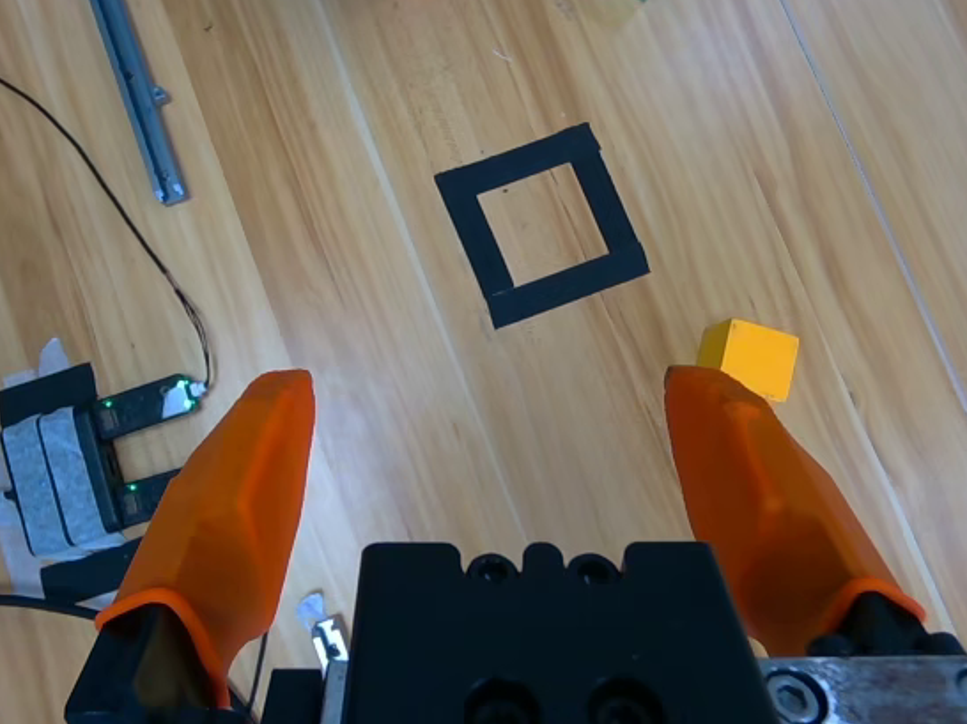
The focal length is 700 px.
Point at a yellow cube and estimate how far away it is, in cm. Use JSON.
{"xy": [748, 358], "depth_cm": 39.1}
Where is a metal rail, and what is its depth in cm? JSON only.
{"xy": [119, 46], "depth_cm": 40.8}
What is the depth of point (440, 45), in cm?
43.4
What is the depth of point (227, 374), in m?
0.404
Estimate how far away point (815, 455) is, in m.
0.418
